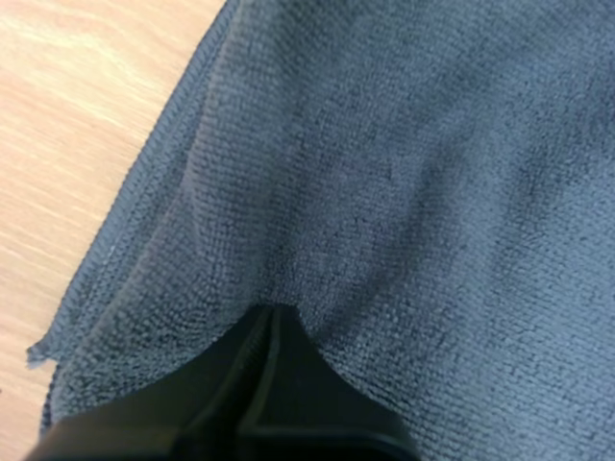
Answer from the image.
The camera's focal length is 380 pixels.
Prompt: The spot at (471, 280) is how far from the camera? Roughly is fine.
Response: Approximately 5 inches

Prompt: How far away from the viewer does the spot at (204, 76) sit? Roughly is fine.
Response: Approximately 5 inches

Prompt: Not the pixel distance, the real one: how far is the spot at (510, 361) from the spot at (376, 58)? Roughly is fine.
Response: Approximately 4 inches

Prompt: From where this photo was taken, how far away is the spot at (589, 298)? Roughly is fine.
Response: Approximately 5 inches

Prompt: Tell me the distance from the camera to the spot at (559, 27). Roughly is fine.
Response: Approximately 5 inches

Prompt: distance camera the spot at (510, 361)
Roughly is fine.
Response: Approximately 5 inches

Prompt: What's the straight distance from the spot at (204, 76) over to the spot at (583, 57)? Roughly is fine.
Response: Approximately 5 inches

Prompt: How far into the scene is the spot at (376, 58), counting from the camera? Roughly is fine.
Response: Approximately 5 inches

